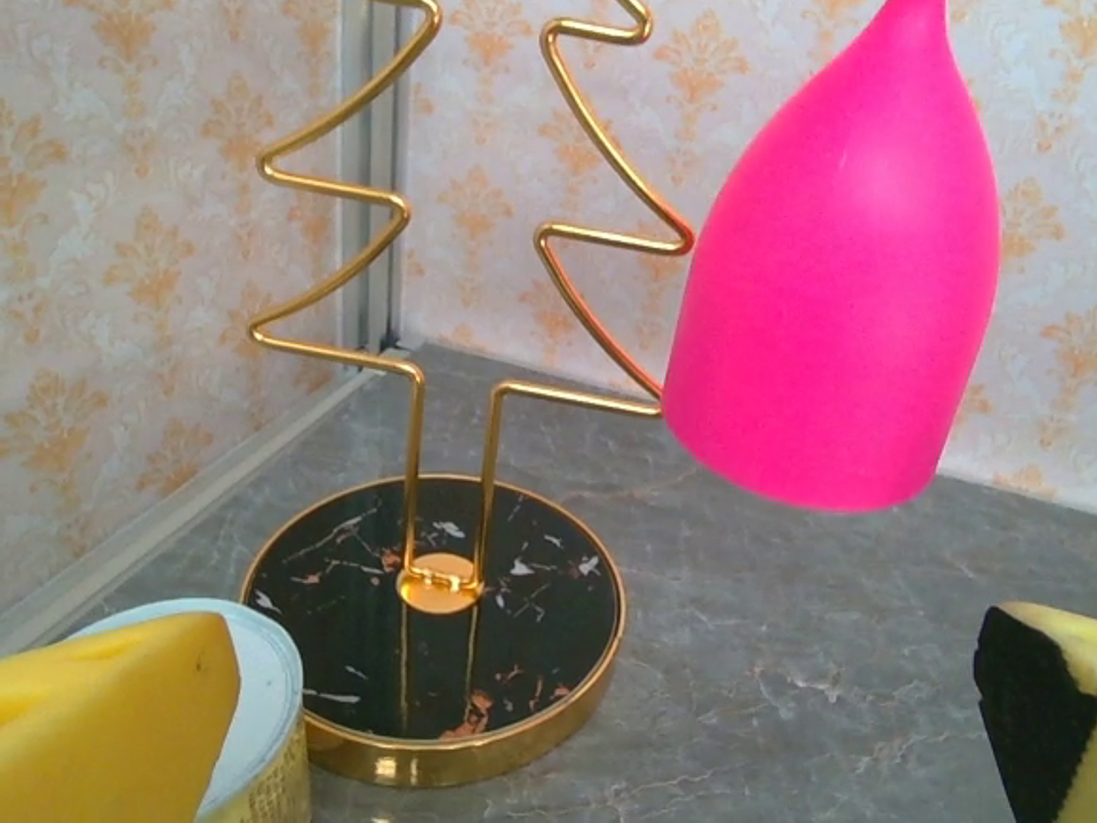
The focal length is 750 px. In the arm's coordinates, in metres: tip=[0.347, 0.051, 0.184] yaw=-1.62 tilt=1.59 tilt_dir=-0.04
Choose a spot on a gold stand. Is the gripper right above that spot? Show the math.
Gold stand: at (367, 577)
Where the gripper would land: below the image
Error right in the image ≈ -0.075 m
Error up in the image ≈ 0.169 m
Image right, in the arm's axes = (cos(yaw), sin(yaw)) = (cos(-1.62), sin(-1.62)) = (-0.049, -0.999)
Image up, in the arm's axes = (-sin(yaw), cos(yaw)) = (0.999, -0.049)
Move = error right × image right + error up × image up = -0.075 × (-0.049, -0.999) + 0.169 × (0.999, -0.049) = (0.173, 0.067) m
New position = tip + move = (0.347, 0.051) + (0.173, 0.067) = (0.520, 0.118) m
Length of the move = √(0.173² + 0.067²) = 0.186 m
Lined up (within 0.02 m)? 0.186 ≥ 0.02, so no
